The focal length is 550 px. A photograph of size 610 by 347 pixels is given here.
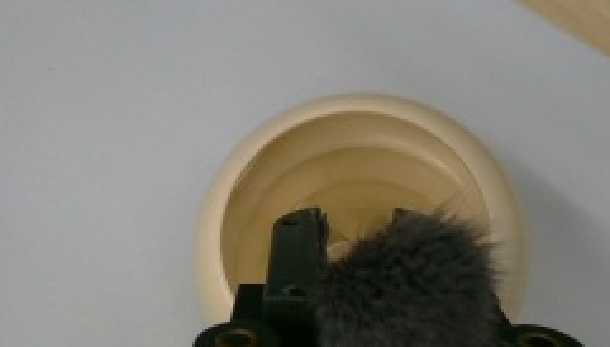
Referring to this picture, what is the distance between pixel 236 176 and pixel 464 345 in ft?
0.37

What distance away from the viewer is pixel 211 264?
162mm

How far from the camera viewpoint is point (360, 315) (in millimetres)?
72

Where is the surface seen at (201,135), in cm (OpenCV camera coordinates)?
(-5.5, -2.0, 29.5)

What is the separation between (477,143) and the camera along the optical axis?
0.548 ft

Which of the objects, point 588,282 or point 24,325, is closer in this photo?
point 588,282

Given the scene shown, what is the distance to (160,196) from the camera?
28.5 centimetres

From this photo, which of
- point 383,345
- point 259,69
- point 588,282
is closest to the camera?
point 383,345

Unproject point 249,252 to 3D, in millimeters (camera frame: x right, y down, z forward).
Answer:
(-19, 27, 188)

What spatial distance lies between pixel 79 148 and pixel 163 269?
90mm

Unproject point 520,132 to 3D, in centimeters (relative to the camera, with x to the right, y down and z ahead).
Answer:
(10.4, -1.9, 26.9)

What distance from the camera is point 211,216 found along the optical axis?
0.17 m

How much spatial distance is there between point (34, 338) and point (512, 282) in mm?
230

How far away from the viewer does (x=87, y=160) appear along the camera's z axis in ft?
0.99

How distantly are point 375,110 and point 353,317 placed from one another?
0.363ft

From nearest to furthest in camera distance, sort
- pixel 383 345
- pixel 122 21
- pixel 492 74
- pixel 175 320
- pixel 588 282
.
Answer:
pixel 383 345 < pixel 588 282 < pixel 175 320 < pixel 492 74 < pixel 122 21

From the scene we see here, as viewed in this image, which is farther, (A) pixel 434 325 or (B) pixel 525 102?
(B) pixel 525 102

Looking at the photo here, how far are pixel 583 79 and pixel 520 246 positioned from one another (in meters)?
0.15

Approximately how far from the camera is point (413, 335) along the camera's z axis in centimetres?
6.9

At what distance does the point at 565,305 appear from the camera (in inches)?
9.20

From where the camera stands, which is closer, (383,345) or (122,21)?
(383,345)

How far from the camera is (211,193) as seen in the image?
17.4 centimetres

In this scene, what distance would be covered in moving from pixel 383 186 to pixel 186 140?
0.401ft
